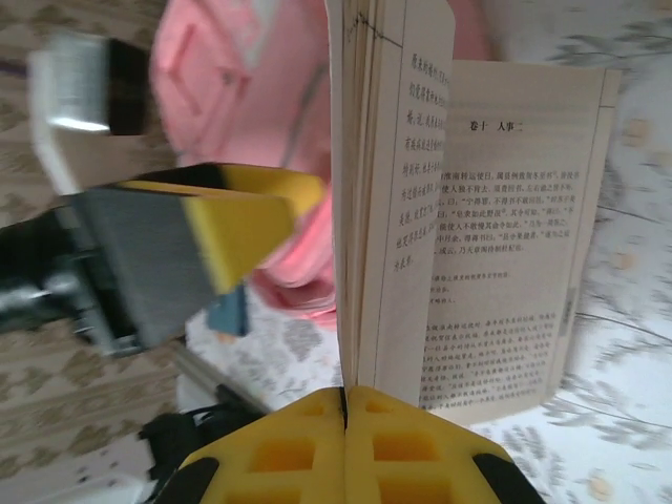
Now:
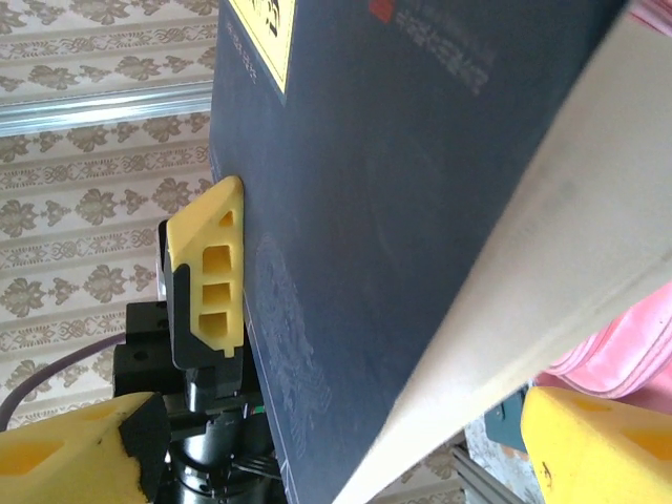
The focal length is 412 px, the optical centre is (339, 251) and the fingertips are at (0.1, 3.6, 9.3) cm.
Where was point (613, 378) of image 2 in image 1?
[299, 272]
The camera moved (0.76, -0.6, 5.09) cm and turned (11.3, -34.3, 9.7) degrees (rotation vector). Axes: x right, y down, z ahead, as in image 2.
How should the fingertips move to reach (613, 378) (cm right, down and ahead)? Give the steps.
In image 1: (299, 272)
Lens distortion: small, but the parallax is too slight for a reliable depth
Estimated depth ≈ 25.3 cm
Right of the camera ≈ 17.1 cm
Down from the camera ≈ 7.9 cm
Offset = (right, down, depth) − fingertips = (17.1, 7.9, 25.3) − (0.1, 3.6, 9.3) = (17.0, 4.3, 16.0) cm
Between the fingers? no
